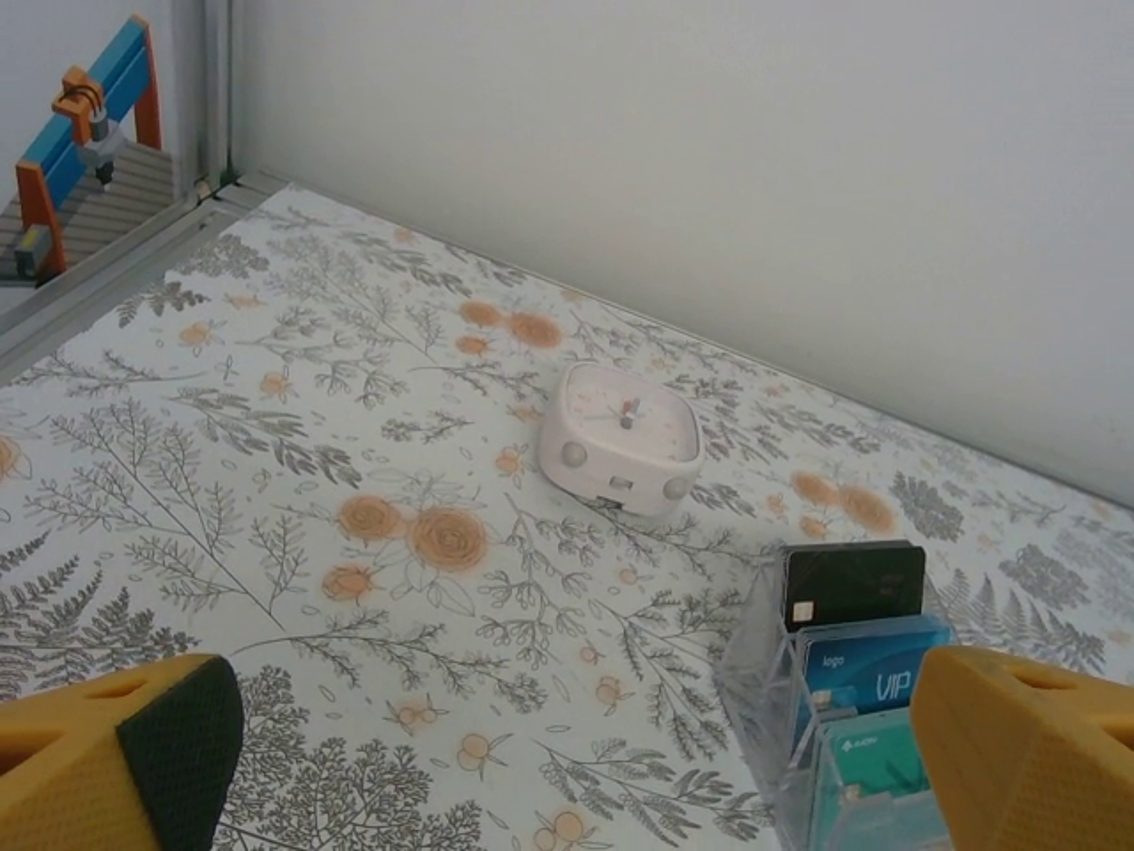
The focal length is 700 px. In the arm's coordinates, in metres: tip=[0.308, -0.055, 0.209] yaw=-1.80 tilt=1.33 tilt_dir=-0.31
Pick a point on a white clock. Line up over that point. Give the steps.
White clock: at (619, 437)
Where the gripper would land: below the image
Error right in the image ~ 0.081 m
Error up in the image ~ 0.250 m
Image right, in the arm's axes = (cos(yaw), sin(yaw)) = (cos(-1.80), sin(-1.80)) = (-0.227, -0.974)
Image up, in the arm's axes = (-sin(yaw), cos(yaw)) = (0.974, -0.227)
Move = error right * image right + error up * image up = 0.081 * (-0.227, -0.974) + 0.250 * (0.974, -0.227) = (0.225, -0.136) m
Target = tip + move = (0.308, -0.055) + (0.225, -0.136) = (0.533, -0.191) m
Distance to move = sqrt(0.225**2 + (-0.136)**2) = 0.263 m
Already lined up (within 0.02 m)? 0.263 >= 0.02, so no
